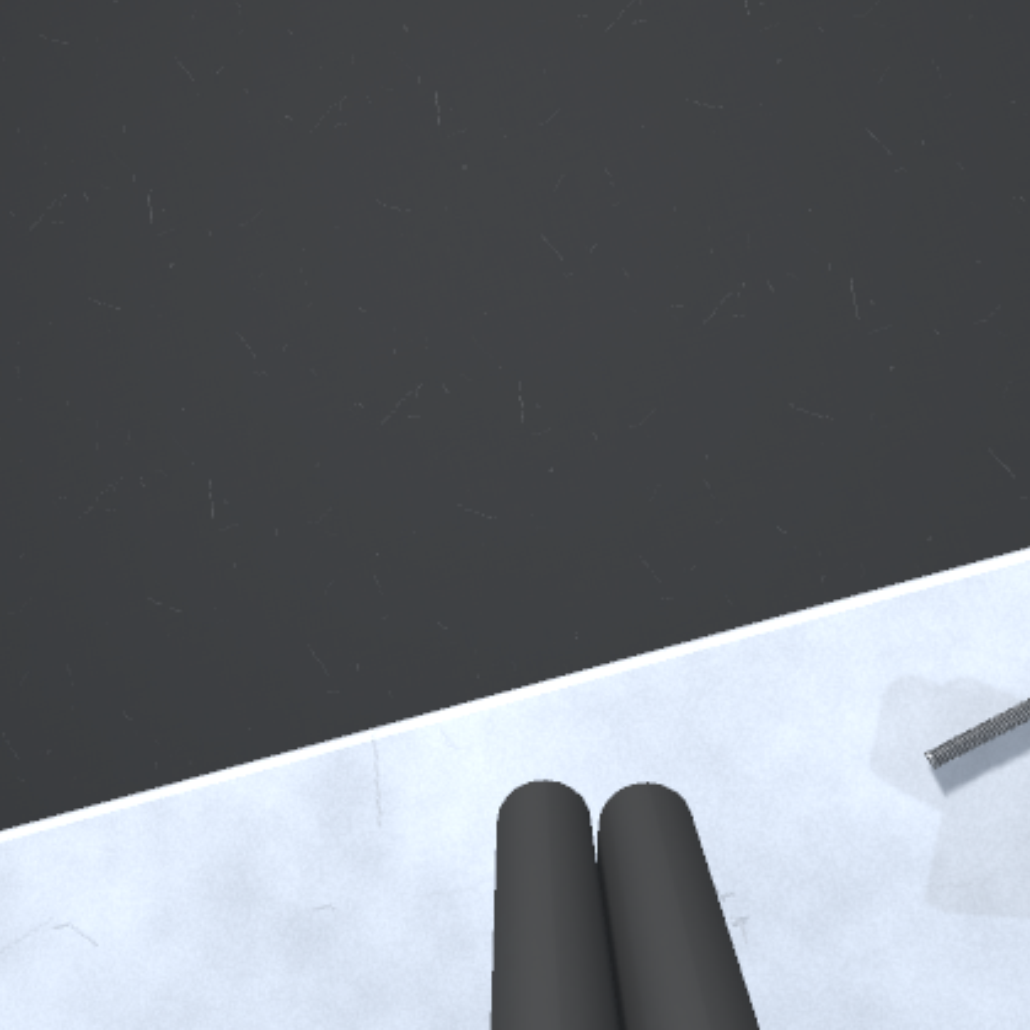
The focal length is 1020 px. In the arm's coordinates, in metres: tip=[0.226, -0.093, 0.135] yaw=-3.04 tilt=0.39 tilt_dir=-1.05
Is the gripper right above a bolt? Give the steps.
Bolt: at (1004, 721)
Going straight down, the gripper lands at: (635, 741)
Gap right in the image ≈ 0.075 m
Gap up in the image ≈ 0.008 m
Image right, in the arm's axes = (cos(yaw), sin(yaw)) = (cos(-3.04), sin(-3.04)) = (-0.995, -0.101)
Image up, in the arm's axes = (-sin(yaw), cos(yaw)) = (0.101, -0.995)
Move = gap right × image right + gap up × image up = 0.075 × (-0.995, -0.101) + 0.008 × (0.101, -0.995) = (-0.074, -0.016) m
New position = tip + move = (0.226, -0.093) + (-0.074, -0.016) = (0.152, -0.109) m
Length of the move = √((-0.074)² + (-0.016)²) = 0.076 m
Lined up (within 0.02 m)? 0.076 ≥ 0.02, so no
